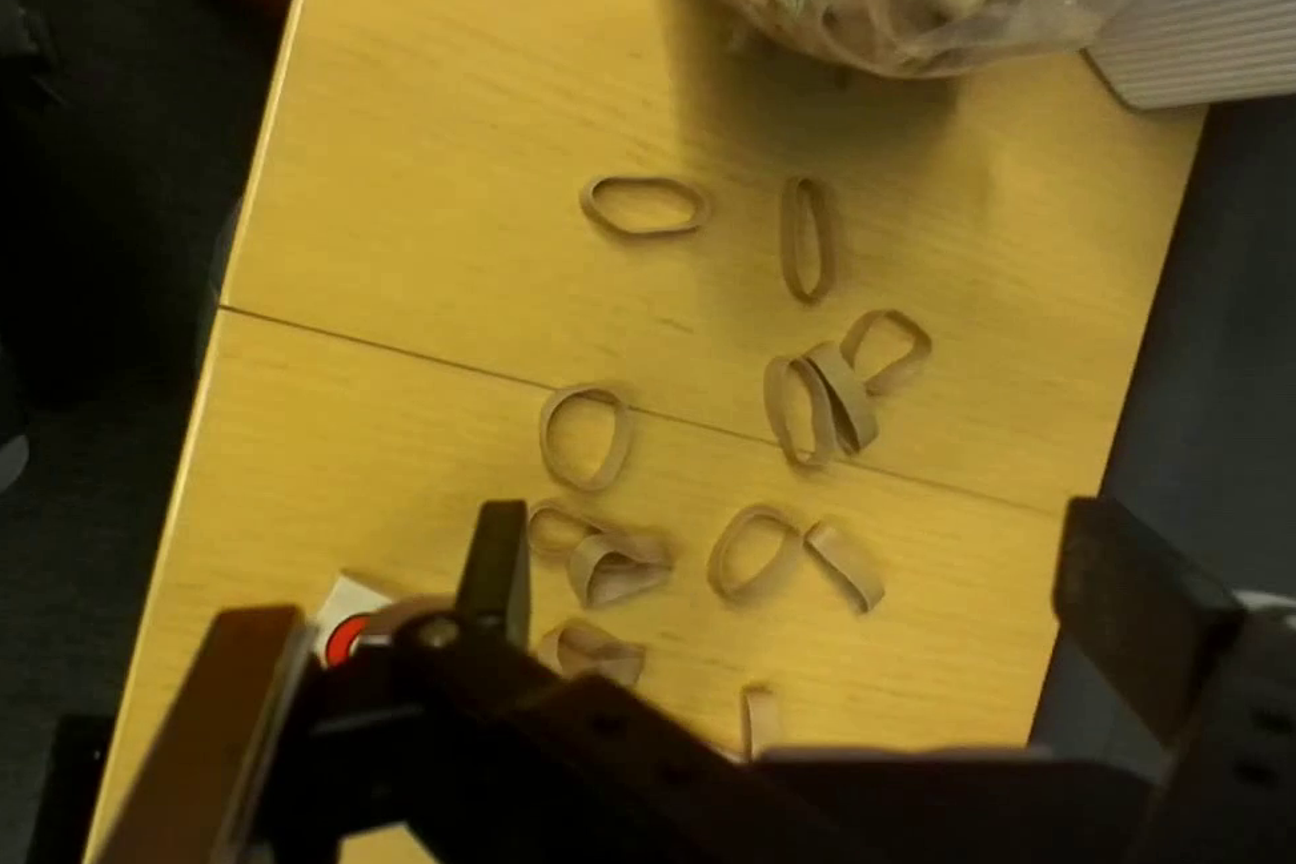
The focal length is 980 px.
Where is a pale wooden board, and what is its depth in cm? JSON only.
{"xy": [510, 75], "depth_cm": 37.7}
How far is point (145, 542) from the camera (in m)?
1.033
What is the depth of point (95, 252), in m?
0.979
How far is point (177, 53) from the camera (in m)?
0.984
